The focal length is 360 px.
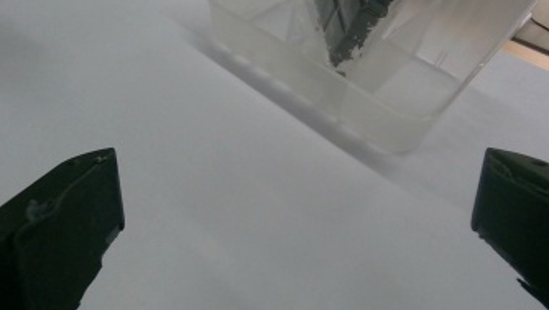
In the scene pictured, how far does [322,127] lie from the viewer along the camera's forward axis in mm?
290

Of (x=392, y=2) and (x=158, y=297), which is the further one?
(x=392, y=2)

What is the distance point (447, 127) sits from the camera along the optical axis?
297 mm

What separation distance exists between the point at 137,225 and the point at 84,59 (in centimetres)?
18.3

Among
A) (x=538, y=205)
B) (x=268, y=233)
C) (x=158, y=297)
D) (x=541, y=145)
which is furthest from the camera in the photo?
(x=541, y=145)

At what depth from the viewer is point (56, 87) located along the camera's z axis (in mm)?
301

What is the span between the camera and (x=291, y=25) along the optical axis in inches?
14.25

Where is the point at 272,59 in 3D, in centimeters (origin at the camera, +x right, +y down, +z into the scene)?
(-0.2, -8.0, 29.7)

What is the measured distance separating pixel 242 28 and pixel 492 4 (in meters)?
0.201

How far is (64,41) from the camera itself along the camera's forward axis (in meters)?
0.336

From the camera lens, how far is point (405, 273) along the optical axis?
0.226 m

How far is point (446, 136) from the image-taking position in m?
0.291

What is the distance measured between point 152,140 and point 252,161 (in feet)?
0.263

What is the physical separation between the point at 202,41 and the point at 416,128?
0.717 ft

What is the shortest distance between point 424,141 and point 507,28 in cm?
10.6

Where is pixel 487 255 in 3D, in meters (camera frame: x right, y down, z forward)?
(0.137, 0.065, 0.236)

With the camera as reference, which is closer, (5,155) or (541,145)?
(5,155)

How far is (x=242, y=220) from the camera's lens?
0.240 m

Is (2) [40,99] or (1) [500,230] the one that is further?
(2) [40,99]

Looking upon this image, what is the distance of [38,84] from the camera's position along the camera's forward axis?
30.1 centimetres

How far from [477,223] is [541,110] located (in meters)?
0.298

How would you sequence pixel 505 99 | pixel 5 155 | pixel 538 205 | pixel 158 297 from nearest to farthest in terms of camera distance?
pixel 538 205 → pixel 158 297 → pixel 5 155 → pixel 505 99

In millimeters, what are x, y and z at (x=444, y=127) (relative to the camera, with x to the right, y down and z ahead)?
(140, -23, 297)
